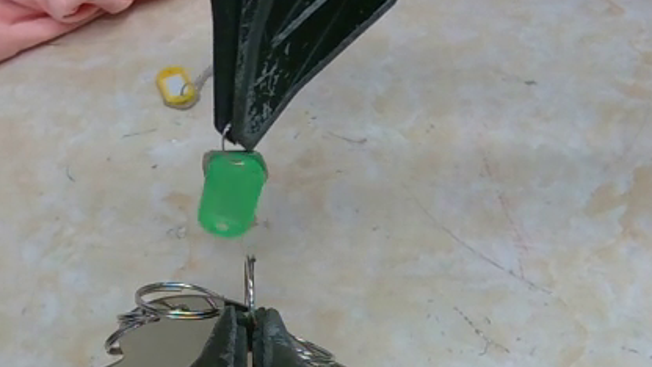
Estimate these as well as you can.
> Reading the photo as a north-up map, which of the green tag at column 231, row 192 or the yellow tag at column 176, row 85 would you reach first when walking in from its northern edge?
the yellow tag
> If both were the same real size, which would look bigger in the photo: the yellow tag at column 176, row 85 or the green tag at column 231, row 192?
the green tag
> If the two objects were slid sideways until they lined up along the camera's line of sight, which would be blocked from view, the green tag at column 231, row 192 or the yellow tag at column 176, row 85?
the yellow tag
